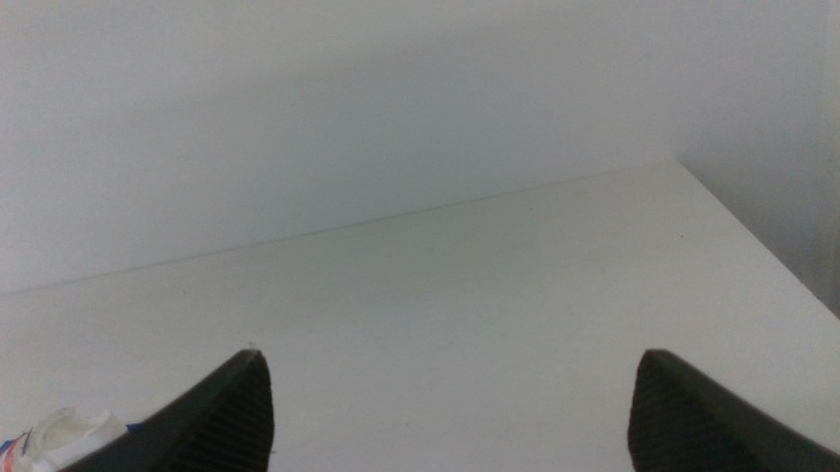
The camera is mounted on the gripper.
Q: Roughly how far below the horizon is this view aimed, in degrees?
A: 25
